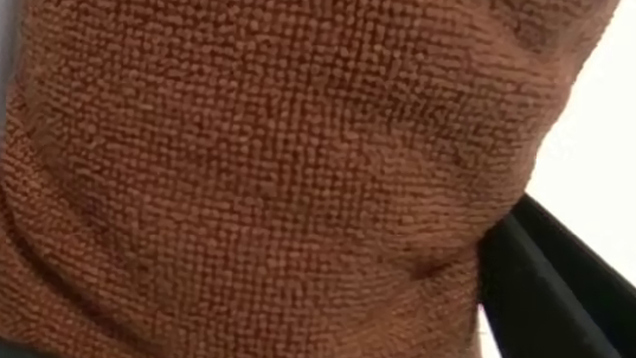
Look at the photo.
Prompt: Can you tell how far the towel near (276, 136) is from the camera? Use centimetres. Digits only.
Response: 9.5

Prompt: Can you tell how far pixel (583, 171) is from the camera? Use centimetres. Digits only.
Response: 29.3

Prompt: Can you tell how far pixel (614, 318) is from the camera? Use centimetres. Digits only.
Response: 10.5

Prompt: Can you tell how far pixel (267, 292) is from the camera? Use centimetres. Digits only.
Response: 10.0

